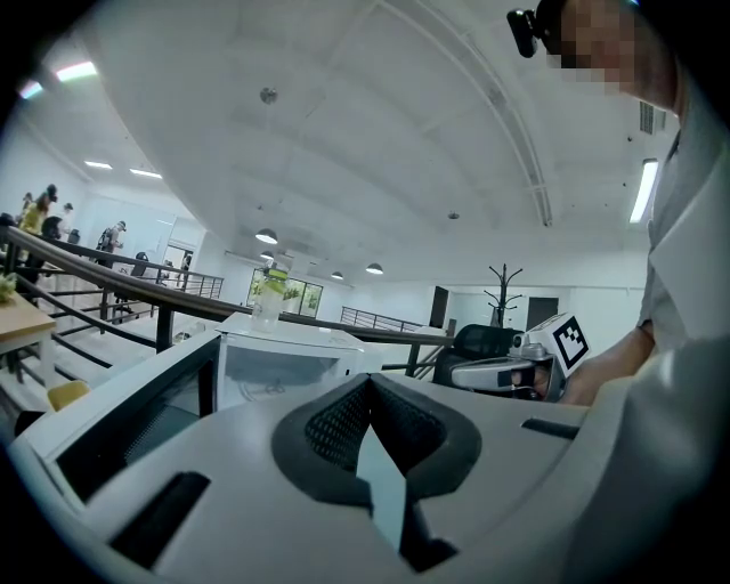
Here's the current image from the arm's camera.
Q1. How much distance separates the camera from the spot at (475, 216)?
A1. 3.22 metres.

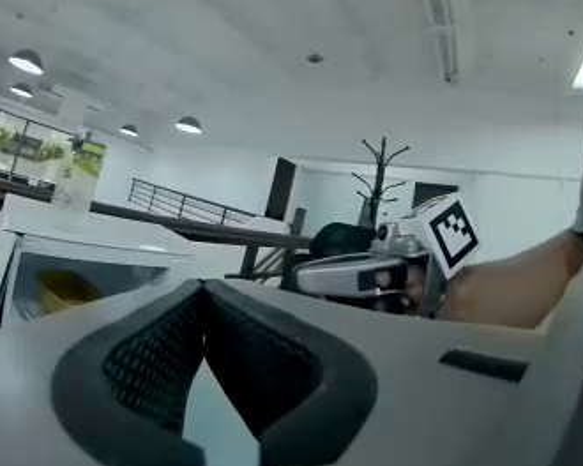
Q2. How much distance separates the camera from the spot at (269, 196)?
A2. 5.46 metres.

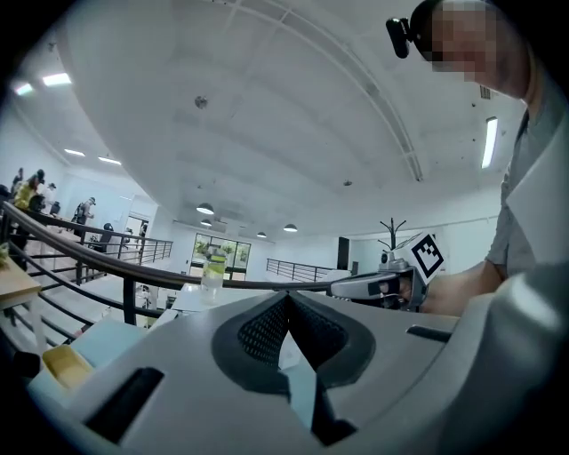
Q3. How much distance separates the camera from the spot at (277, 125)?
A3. 2.30 metres.

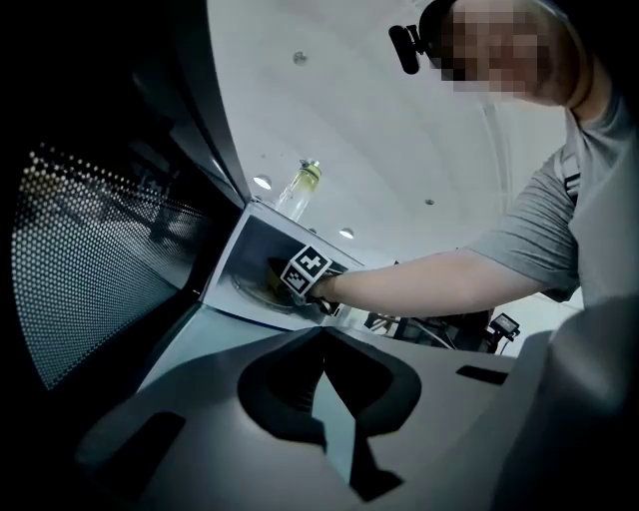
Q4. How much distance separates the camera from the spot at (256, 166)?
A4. 4.47 metres.

